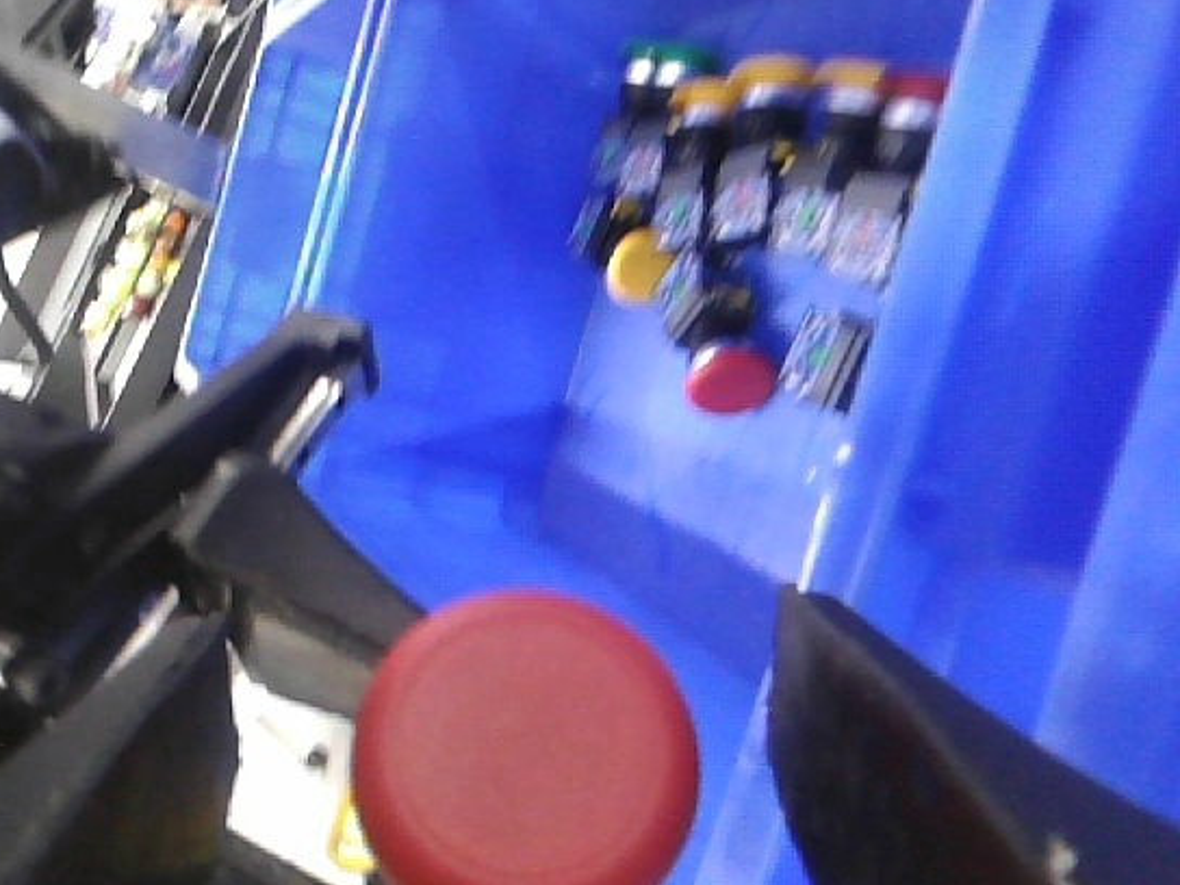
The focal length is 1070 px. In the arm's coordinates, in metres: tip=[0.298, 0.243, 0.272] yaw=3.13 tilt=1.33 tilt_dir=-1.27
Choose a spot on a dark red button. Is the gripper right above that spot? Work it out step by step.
Dark red button: pixel (526, 775)
Going straight down, the gripper lands at: (506, 685)
Gap right in the picture ≈ 0.006 m
Gap up in the picture ≈ -0.014 m
Picture right, in the arm's axes = (cos(yaw), sin(yaw)) = (cos(3.13), sin(3.13)) = (-1.000, 0.012)
Picture up, in the arm's axes = (-sin(yaw), cos(yaw)) = (-0.012, -1.000)
Move = gap right · picture right + gap up · picture up = 0.006 · (-1.000, 0.012) + (-0.014) · (-0.012, -1.000) = (-0.006, 0.014) m
New position = tip + move = (0.298, 0.243) + (-0.006, 0.014) = (0.292, 0.257) m
Length of the move = √((-0.006)² + 0.014²) = 0.015 m
Lined up (within 0.02 m)? 0.015 < 0.02, so yes
